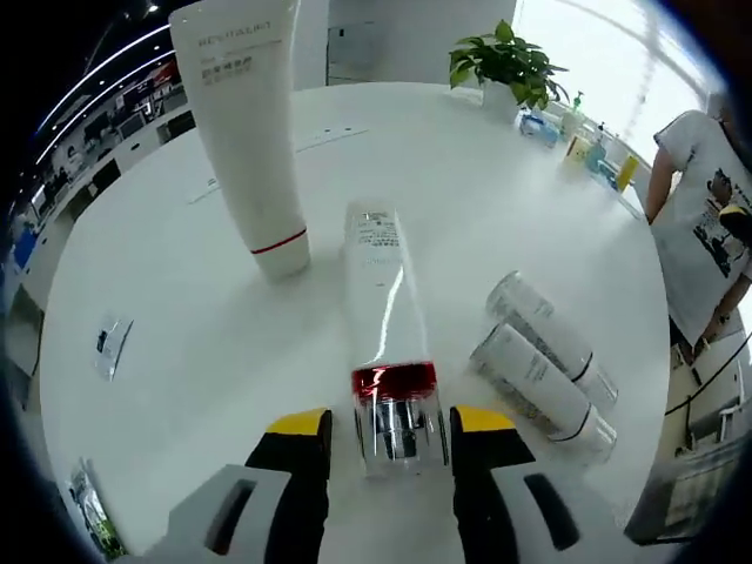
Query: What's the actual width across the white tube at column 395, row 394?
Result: Roughly 3.4 cm.
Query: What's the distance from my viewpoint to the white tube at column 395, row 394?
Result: Roughly 10.0 cm.
